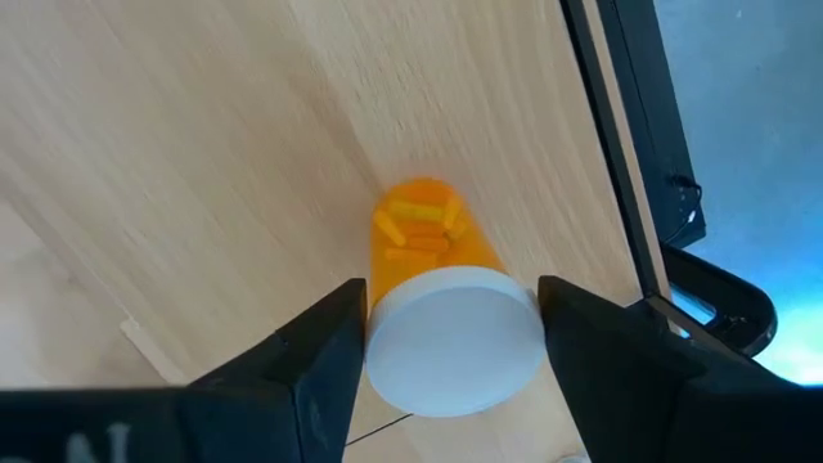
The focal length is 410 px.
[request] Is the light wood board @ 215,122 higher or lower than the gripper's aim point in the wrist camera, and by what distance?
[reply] Up 41 millimetres.
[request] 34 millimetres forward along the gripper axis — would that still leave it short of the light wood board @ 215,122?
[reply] Yes.
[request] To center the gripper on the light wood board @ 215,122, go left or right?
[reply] Left.
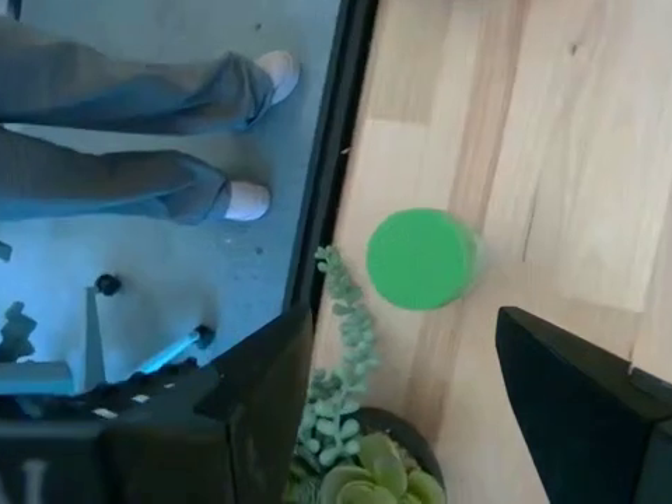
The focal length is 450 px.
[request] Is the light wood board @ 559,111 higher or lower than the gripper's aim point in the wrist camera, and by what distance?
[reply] Up 40 millimetres.
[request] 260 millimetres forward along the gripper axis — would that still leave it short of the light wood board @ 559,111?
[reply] No.
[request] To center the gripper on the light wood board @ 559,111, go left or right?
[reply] Right.
